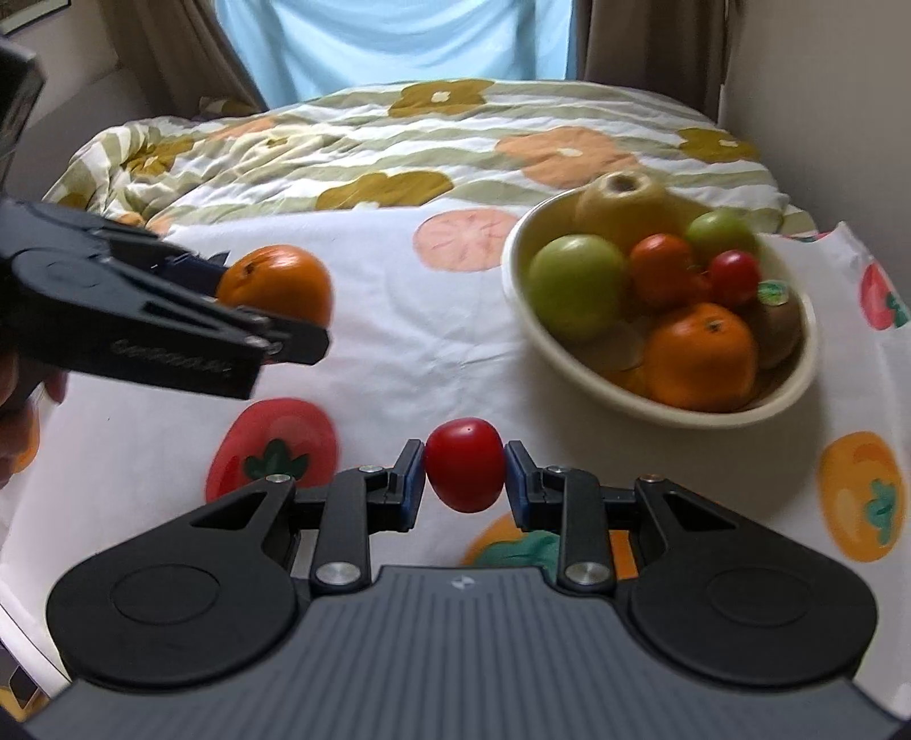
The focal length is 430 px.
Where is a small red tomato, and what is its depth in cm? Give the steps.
Position in the image: (466, 464)
Edges: (454, 420), (477, 512)
Apparent size = √((477 − 454)² + (512 − 420)²) = 95 px
Real size ≈ 3.1 cm
Distance = focal length × real size ÷ apparent size = 430 × 3.1 ÷ 95 = 14.0 cm
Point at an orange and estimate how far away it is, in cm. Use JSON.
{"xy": [277, 282], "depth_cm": 16.7}
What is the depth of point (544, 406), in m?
0.213
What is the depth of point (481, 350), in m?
0.239
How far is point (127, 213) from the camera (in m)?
0.768
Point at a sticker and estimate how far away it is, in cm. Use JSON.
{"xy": [774, 292], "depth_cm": 19.1}
